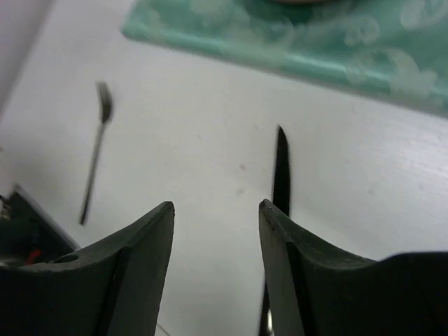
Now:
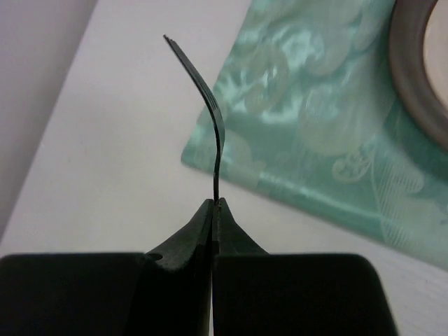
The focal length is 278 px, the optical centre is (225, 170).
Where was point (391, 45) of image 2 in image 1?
out of view
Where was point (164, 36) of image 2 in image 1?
out of view
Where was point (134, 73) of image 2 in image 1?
out of view
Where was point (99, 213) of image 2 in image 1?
[57, 63]
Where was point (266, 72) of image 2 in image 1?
out of view
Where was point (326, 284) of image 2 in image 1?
on the gripper
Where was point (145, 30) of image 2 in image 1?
out of view
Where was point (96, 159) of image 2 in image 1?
[58, 26]
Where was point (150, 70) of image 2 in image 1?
out of view
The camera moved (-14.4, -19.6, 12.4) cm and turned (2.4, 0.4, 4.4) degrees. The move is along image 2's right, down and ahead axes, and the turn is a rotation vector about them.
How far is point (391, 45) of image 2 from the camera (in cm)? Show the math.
Same point in image 1: out of view, so can't triangulate
Estimated depth ≈ 20.8 cm
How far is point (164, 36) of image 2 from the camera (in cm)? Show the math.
Same point in image 1: out of view, so can't triangulate
Estimated depth ≈ 34.0 cm
